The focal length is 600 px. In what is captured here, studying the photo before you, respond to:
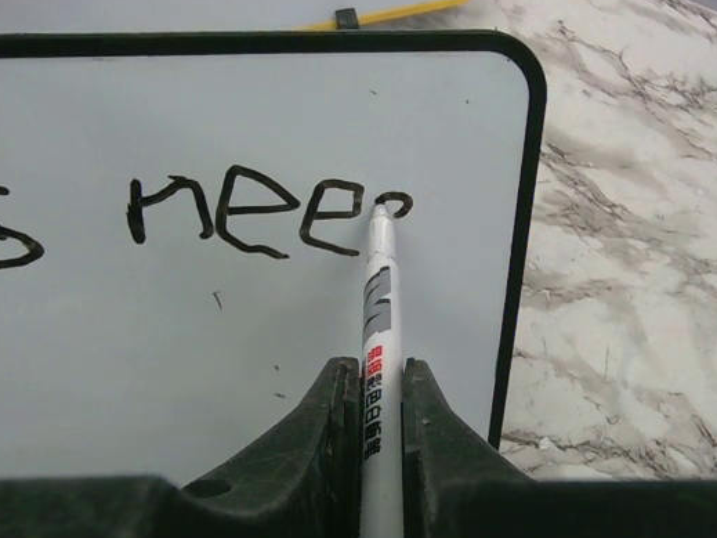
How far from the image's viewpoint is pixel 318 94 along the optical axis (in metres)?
0.18

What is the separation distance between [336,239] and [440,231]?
0.115 feet

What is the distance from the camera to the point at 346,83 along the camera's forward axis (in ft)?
0.58

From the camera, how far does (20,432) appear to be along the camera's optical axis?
0.23 metres

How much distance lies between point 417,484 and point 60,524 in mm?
50

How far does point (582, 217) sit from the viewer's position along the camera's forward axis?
383mm

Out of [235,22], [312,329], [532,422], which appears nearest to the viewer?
[312,329]

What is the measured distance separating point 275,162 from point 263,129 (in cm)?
1.1

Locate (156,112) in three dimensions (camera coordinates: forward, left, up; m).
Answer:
(0.174, 0.056, 0.044)

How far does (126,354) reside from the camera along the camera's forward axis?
212 millimetres

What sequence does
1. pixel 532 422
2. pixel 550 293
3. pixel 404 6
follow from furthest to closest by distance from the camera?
pixel 404 6
pixel 550 293
pixel 532 422

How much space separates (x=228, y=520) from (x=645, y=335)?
1.179 ft

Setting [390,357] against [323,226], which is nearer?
[390,357]

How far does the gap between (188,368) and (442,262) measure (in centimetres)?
9.9

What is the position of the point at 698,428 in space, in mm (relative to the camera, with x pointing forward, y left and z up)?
(327, -197, -92)

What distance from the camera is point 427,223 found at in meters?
0.20

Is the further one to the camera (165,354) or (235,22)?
(235,22)

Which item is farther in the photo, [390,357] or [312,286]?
[312,286]

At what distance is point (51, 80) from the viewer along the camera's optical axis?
16.8 cm

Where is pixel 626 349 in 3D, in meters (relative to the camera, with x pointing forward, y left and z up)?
(0.345, -0.161, -0.048)

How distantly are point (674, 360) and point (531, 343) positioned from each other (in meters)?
0.09

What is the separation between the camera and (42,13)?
1.156 feet

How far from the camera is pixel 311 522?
0.220 ft
